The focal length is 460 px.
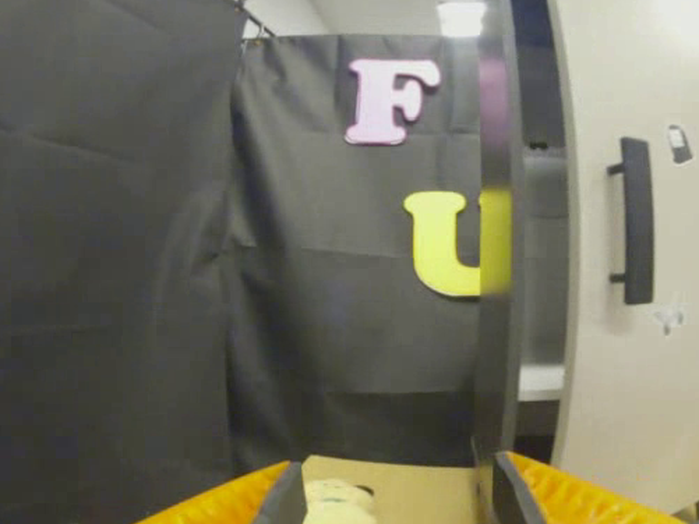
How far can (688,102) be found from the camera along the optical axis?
13.73 inches

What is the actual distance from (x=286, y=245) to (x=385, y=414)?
583 millimetres

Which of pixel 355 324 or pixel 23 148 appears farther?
pixel 355 324

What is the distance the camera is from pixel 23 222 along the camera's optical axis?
0.667 m

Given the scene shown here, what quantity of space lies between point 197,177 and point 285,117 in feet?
1.227

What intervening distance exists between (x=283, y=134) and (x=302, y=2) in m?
2.423

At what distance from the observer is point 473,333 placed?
110.5 centimetres

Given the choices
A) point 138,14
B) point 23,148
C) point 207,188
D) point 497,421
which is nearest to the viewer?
point 497,421

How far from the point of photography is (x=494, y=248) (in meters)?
0.573

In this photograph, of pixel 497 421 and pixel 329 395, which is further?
pixel 329 395

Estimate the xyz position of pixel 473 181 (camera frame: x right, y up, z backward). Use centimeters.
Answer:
(36.4, 26.6, -125.0)

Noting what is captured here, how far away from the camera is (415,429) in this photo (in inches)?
42.98

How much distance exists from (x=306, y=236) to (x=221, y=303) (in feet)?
1.059

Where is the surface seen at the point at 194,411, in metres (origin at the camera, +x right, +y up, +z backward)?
(-0.402, -0.441, -1.043)

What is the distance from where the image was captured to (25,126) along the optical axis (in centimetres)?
65.3

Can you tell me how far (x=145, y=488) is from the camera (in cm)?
84.2

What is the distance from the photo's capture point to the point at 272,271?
1196 millimetres

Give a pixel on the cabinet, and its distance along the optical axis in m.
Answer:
(504, 252), 0.509 m
